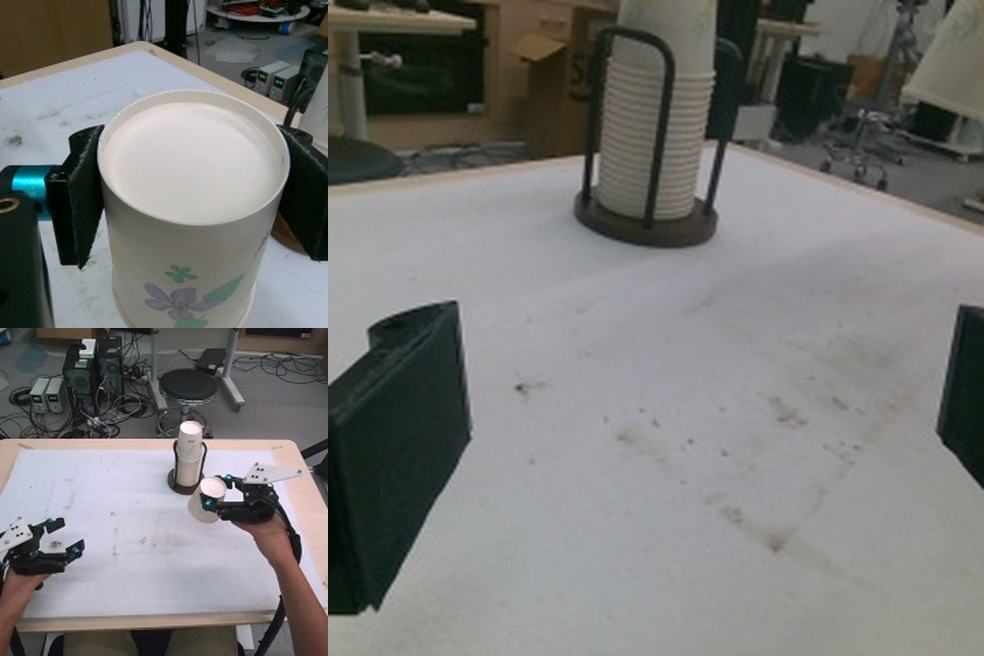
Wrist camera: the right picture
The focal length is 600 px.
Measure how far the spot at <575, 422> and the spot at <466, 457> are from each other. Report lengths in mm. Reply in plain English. The distance from the spot at <575, 422> to the spot at <466, 457> is 45 mm.
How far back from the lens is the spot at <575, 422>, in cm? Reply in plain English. The range from the camera to the spot at <575, 422> is 23.7 cm.
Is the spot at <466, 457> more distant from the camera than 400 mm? no
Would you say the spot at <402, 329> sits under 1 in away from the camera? no
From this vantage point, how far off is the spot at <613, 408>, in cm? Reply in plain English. Seen from the camera, the spot at <613, 408> lies at a depth of 24.9 cm.
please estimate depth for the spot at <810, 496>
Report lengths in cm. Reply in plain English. The spot at <810, 496> sits 22.2 cm from the camera.
